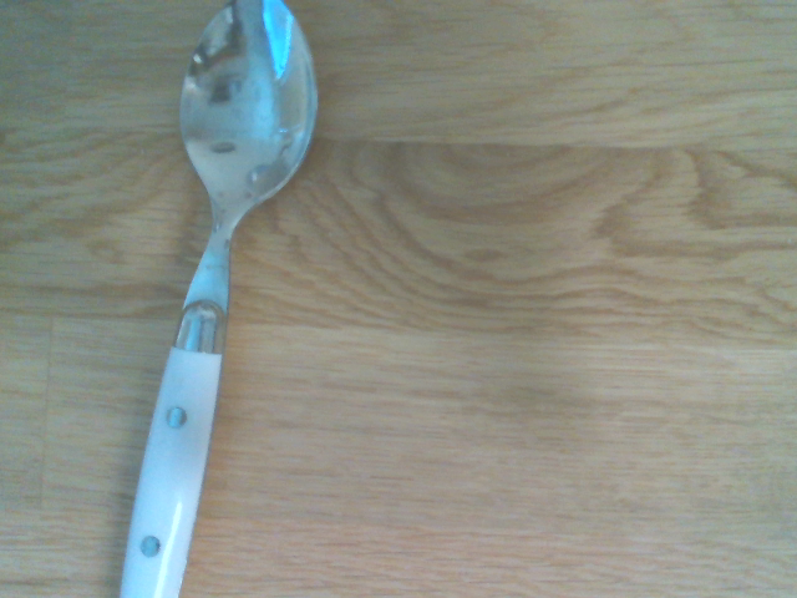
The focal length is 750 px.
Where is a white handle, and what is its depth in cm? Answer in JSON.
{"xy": [178, 445], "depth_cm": 18.4}
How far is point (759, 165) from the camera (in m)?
0.20
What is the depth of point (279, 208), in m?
0.20
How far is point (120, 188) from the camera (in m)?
0.20
